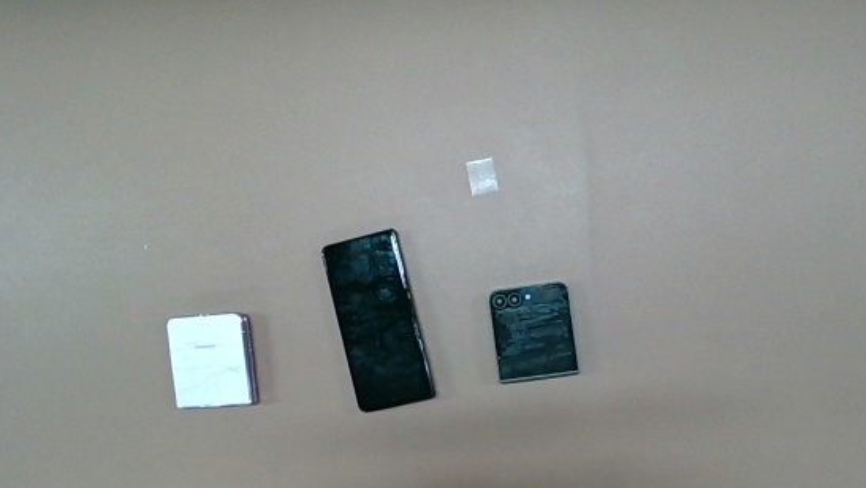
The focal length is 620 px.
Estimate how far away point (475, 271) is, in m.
0.556
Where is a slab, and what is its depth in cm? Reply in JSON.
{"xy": [376, 320], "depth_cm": 55.8}
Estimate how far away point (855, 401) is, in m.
0.535
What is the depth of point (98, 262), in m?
0.583
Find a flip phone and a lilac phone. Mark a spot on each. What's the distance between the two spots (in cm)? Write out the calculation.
Flip phone: at (532, 333), depth ≈ 55.1 cm
Lilac phone: at (214, 362), depth ≈ 56.6 cm
Difference across the image ≈ 29.4 cm
Depth difference = 56.6 - 55.1 = 1.5 cm
Total distance = √(difference across the image² + depth difference²) = √(29.4² + 1.5²) = 29.4 cm
